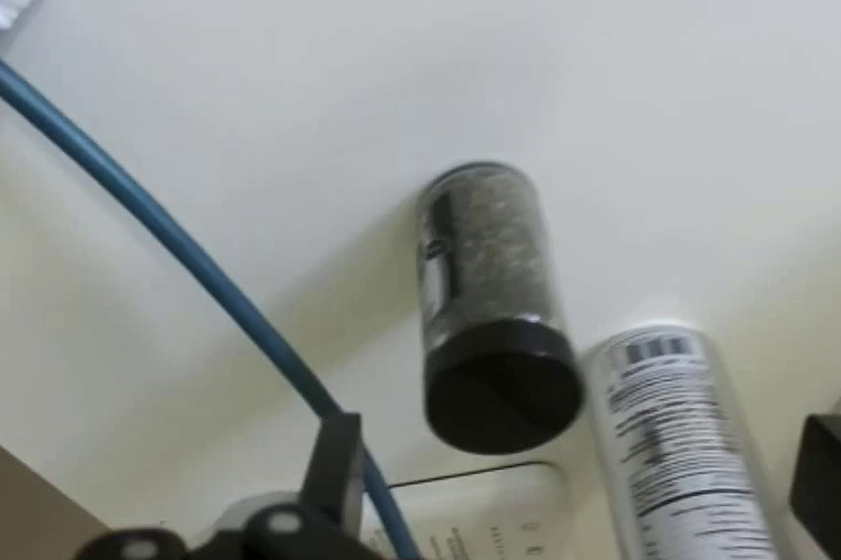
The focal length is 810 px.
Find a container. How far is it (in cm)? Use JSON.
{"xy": [487, 256], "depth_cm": 23.5}
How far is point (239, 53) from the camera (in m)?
0.24
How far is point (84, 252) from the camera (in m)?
0.30
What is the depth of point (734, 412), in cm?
30.3
